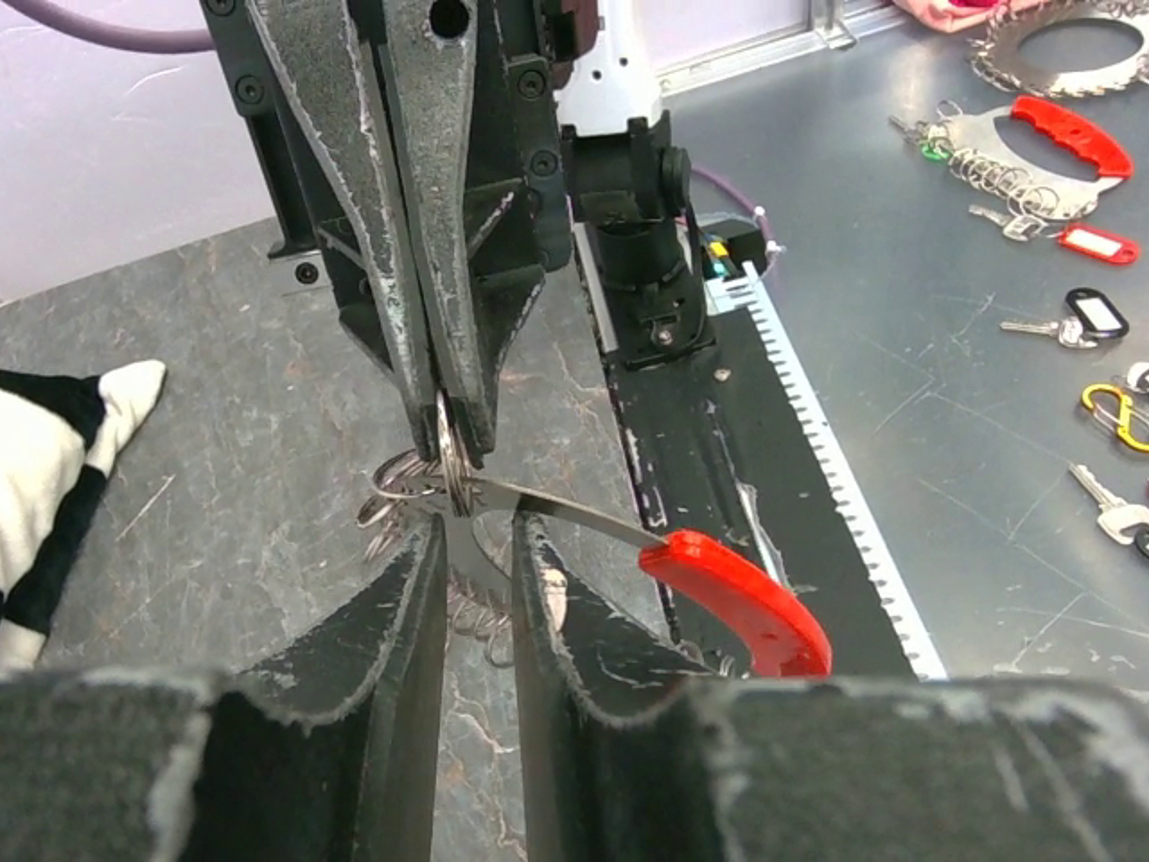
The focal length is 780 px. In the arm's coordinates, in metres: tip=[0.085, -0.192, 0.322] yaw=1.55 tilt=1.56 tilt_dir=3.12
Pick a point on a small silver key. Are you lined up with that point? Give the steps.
Small silver key: at (1121, 516)
Spot straight below the gripper: (476, 530)
Offset right in the picture ≈ 0.264 m
Offset up in the picture ≈ 0.144 m
Picture right, in the arm's axes = (cos(yaw), sin(yaw)) = (cos(1.55), sin(1.55)) = (0.021, 1.000)
Picture up, in the arm's axes = (-sin(yaw), cos(yaw)) = (-1.000, 0.021)
Move = offset right * picture right + offset up * picture up = 0.264 * (0.021, 1.000) + 0.144 * (-1.000, 0.021) = (-0.138, 0.267) m
New position = tip + move = (0.085, -0.192) + (-0.138, 0.267) = (-0.053, 0.075) m
Distance to move = sqrt((-0.138)^2 + 0.267^2) = 0.301 m
Lined up (within 0.02 m)? 0.301 >= 0.02, so no
